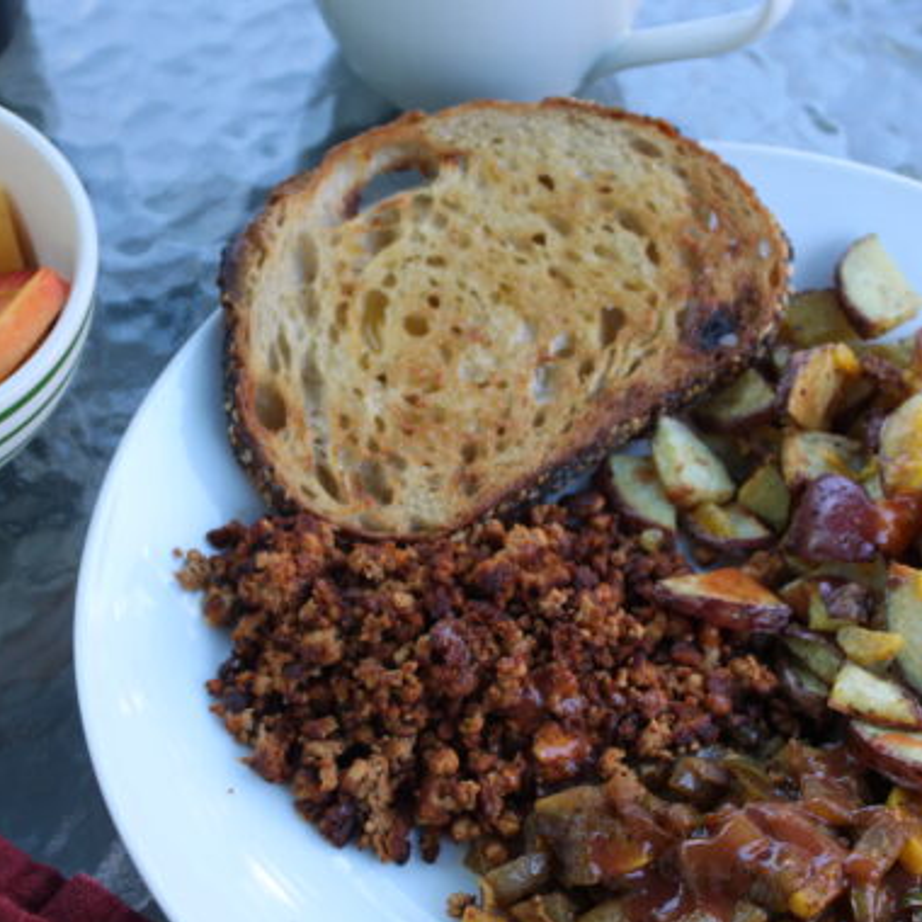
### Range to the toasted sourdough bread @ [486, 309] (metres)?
Estimated at 0.521m.

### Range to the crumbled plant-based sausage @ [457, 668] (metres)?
Estimated at 0.467m.

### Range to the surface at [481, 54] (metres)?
Estimated at 0.546m.

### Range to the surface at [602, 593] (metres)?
Estimated at 0.481m.

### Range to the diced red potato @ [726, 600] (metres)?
Estimated at 0.478m.

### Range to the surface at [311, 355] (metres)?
Estimated at 0.516m.

